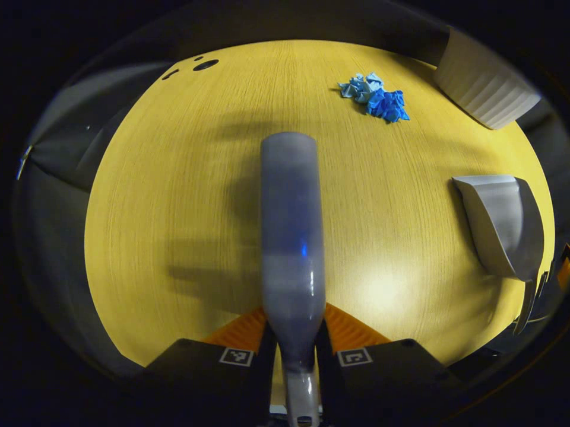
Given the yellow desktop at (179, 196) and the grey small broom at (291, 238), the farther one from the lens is the yellow desktop.
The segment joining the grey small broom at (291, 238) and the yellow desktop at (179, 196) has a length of 12.8 cm.
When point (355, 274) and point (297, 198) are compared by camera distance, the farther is point (355, 274).
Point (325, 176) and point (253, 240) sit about 8.5 cm from each other.
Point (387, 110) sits 15.3 cm from the camera.
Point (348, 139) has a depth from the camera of 16.4 cm.
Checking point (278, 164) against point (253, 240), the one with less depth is point (278, 164).
